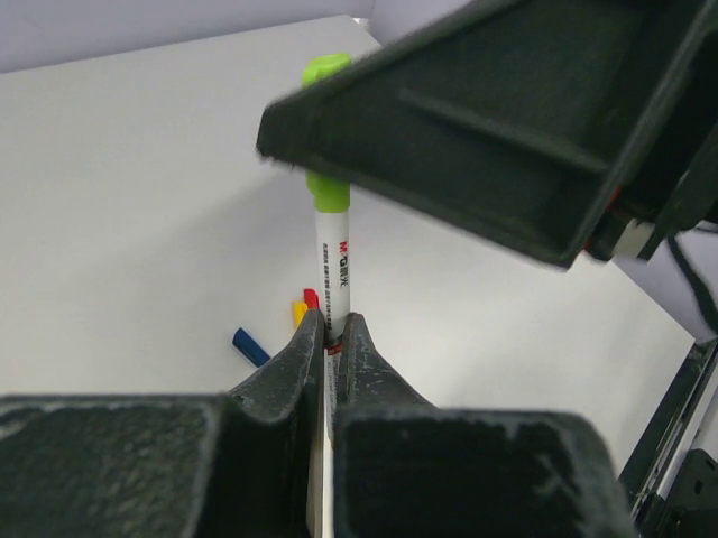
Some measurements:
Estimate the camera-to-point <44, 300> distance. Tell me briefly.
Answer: The depth is 34.7 cm.
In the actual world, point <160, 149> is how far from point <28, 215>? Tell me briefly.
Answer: ~13.9 cm
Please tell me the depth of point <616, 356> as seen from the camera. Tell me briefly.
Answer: I'd estimate 49.7 cm.
